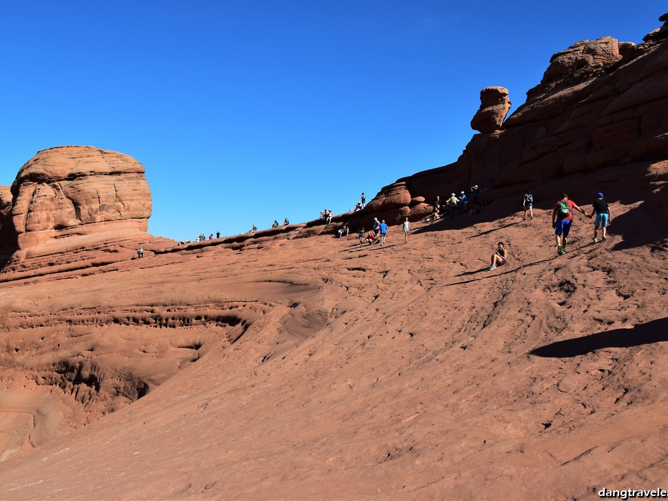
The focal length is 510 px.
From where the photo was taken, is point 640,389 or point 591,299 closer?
point 640,389

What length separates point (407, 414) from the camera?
631 cm

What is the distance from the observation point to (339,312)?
14.9 meters

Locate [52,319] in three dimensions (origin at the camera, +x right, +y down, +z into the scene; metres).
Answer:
(-12.93, 3.18, 23.49)

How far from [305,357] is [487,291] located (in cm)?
448

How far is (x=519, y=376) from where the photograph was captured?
6571 mm

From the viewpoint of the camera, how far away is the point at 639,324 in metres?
7.35

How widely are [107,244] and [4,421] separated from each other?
14589 millimetres

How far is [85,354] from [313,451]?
1800cm

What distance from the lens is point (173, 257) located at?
30966 mm

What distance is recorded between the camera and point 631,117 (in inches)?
809

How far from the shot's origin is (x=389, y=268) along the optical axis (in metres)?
18.1

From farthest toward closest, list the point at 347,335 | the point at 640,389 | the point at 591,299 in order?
1. the point at 347,335
2. the point at 591,299
3. the point at 640,389

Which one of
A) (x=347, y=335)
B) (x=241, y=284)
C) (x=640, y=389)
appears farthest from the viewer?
(x=241, y=284)

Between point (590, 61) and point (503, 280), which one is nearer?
point (503, 280)

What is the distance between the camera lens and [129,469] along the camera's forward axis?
21.8ft

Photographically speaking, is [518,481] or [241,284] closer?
[518,481]

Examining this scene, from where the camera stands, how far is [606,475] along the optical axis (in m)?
3.87

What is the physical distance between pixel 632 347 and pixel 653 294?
7.59 ft

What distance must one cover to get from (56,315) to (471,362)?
21651 millimetres

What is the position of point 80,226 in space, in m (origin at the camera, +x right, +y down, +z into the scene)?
(-16.95, -1.61, 34.17)

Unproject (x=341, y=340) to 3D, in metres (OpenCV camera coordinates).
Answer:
(0.18, 2.11, 12.06)

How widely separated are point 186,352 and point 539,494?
1608 centimetres
